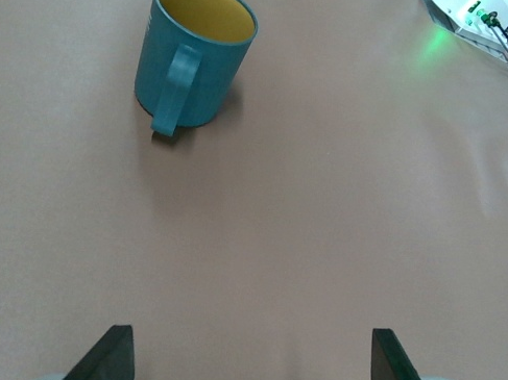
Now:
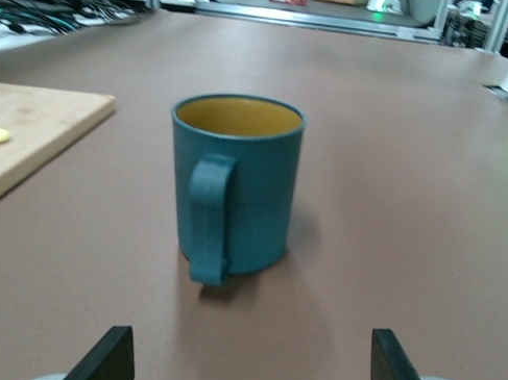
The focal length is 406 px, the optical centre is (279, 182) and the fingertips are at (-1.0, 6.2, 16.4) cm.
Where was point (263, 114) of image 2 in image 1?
[223, 4]
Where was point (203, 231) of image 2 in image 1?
[169, 101]
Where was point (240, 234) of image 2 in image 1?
[190, 102]
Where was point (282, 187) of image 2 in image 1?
[226, 77]
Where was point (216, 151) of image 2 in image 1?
[188, 43]
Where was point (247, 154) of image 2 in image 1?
[211, 53]
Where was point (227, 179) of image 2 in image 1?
[196, 71]
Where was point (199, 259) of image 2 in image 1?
[161, 119]
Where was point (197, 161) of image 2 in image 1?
[174, 52]
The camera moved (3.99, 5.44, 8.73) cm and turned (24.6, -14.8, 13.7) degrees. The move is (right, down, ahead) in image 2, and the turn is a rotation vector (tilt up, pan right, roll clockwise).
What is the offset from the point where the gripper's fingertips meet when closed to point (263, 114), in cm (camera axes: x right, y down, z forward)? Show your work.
Same point in image 1: (223, 4)
Lens distortion: small
With the camera's turn undone = (223, 4) rotated by (-24.6, 14.8, -13.7) degrees = (312, 193)
Parallax in y = 193 - 114 = 79 px
Pixels from centre = 193 - 182 = 11 px
Depth = (focal length · move down - pixels from centre · move ahead) / parallax = (406 · 5.44 - 11 · 8.73) / 79 = (2208.64 - 96.03) / 79 = 2112.61 / 79 = 26.7 cm
Right of the camera = (x - centre x) · depth / focal length = (263 - 279) · 26.7 / 406 = -1.1 cm
Down from the camera = (y - centre y) · depth / focal length = (114 - 182) · 26.7 / 406 = -4.5 cm
Offset = (right, down, depth) - fingertips = (-1.1, -4.5, 26.7) - (-1.0, 6.2, 16.4) = (-0.1, -10.7, 10.3) cm
Between the fingers? no
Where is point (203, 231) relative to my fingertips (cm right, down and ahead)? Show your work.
Same point in image 1: (169, 101)
Lens distortion: small
With the camera's turn undone = (169, 101) rotated by (-24.6, 14.8, -13.7) degrees = (281, 293)
Parallax in x = 281 - 203 = 78 px
Pixels from centre = 281 - 279 = 2 px
Depth = (focal length · move right - pixels from centre · move ahead) / parallax = (406 · 3.99 - 2 · 8.73) / 78 = (1619.94 - 17.46) / 78 = 1602.48 / 78 = 20.5 cm
Right of the camera = (x - centre x) · depth / focal length = (203 - 279) · 20.5 / 406 = -3.8 cm
Down from the camera = (y - centre y) · depth / focal length = (231 - 182) · 20.5 / 406 = 2.5 cm
Offset = (right, down, depth) - fingertips = (-3.8, 2.5, 20.5) - (-1.0, 6.2, 16.4) = (-2.8, -3.7, 4.1) cm
Between the fingers? no
